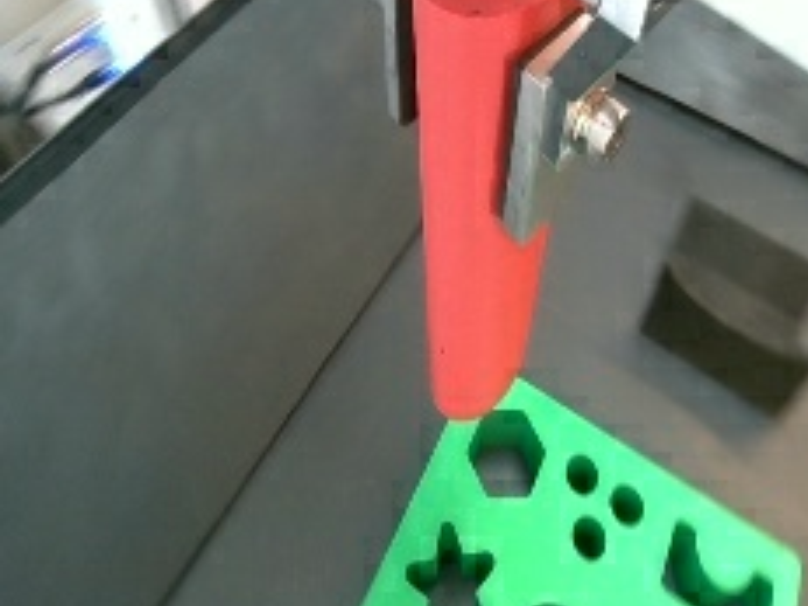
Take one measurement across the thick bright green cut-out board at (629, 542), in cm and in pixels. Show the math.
Actual span: about 24.6 cm
Endpoints: (393, 542), (778, 542)
Span in pixels = 778 - 393 = 385 px
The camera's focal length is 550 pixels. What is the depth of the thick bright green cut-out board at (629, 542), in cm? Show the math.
Distance from the camera = focal length * actual span / span in pixels = 550 * 24.6 / 385 = 35.1 cm
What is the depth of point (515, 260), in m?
0.168
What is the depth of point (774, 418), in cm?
43.6
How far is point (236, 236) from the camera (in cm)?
42.5
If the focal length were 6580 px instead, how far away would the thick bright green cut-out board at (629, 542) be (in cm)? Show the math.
Distance from the camera = focal length * actual span / span in pixels = 6580 * 24.6 / 385 = 420.4 cm
